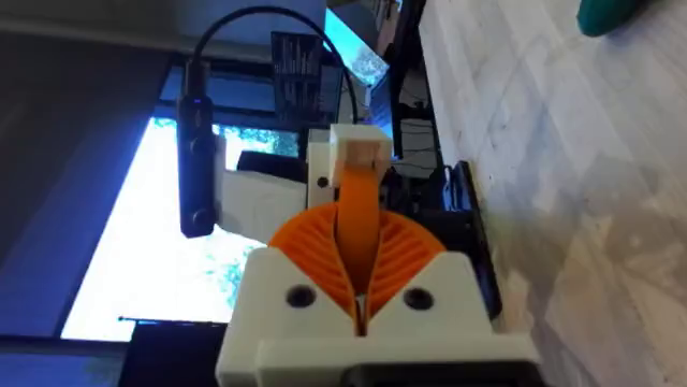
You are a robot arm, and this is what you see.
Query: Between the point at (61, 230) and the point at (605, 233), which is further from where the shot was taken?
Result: point at (61, 230)
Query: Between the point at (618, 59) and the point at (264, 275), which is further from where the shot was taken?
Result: point at (618, 59)
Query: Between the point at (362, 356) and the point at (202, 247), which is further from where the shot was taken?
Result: point at (202, 247)
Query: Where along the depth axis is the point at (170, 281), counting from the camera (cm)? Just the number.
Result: 243.2
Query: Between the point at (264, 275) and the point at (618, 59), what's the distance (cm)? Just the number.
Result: 28.3
